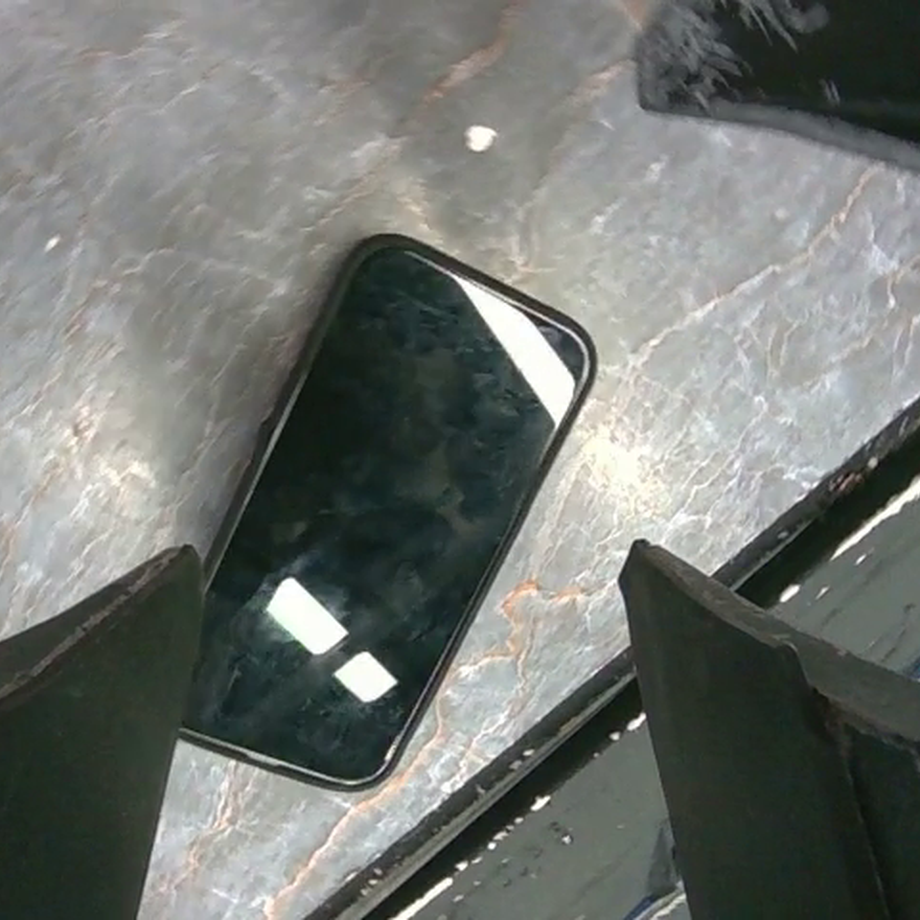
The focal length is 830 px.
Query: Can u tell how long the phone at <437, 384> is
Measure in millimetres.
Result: 151 mm
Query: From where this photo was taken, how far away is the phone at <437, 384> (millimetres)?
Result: 221 mm
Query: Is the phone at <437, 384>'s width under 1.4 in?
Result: no
